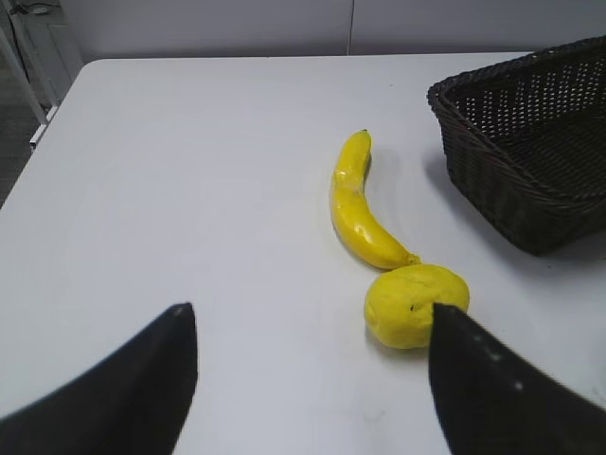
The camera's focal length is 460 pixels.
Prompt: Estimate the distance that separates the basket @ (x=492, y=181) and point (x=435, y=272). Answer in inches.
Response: About 4.4 inches.

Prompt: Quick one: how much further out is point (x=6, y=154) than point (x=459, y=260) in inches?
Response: About 51.3 inches.

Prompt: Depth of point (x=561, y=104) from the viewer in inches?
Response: About 20.9 inches.

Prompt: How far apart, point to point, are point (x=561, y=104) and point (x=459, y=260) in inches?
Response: About 9.4 inches.

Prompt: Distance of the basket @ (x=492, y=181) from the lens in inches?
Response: About 16.3 inches.

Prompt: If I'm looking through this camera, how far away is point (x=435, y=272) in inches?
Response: About 14.2 inches.

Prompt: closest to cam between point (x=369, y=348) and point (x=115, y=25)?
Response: Point (x=369, y=348).

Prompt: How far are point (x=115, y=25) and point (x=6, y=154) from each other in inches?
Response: About 52.7 inches.

